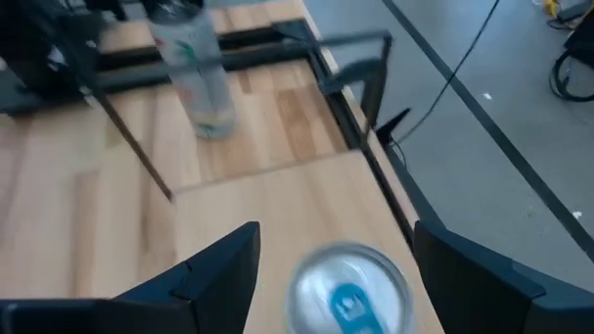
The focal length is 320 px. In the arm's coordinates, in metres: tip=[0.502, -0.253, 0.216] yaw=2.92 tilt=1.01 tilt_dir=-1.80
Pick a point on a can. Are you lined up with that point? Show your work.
Can: at (349, 296)
Going straight down, the gripper lands at: (335, 267)
Error right in the picture ≈ 0.006 m
Error up in the picture ≈ -0.012 m
Picture right, in the arm's axes = (cos(yaw), sin(yaw)) = (cos(2.92), sin(2.92)) = (-0.976, 0.220)
Picture up, in the arm's axes = (-sin(yaw), cos(yaw)) = (-0.220, -0.976)
Move = error right · picture right + error up · picture up = 0.006 · (-0.976, 0.220) + (-0.012) · (-0.220, -0.976) = (-0.003, 0.013) m
Target = tip + move = (0.502, -0.253) + (-0.003, 0.013) = (0.499, -0.240) m
Length of the move = √((-0.003)² + 0.013²) = 0.013 m
Lined up (within 0.02 m)? 0.013 < 0.02, so yes
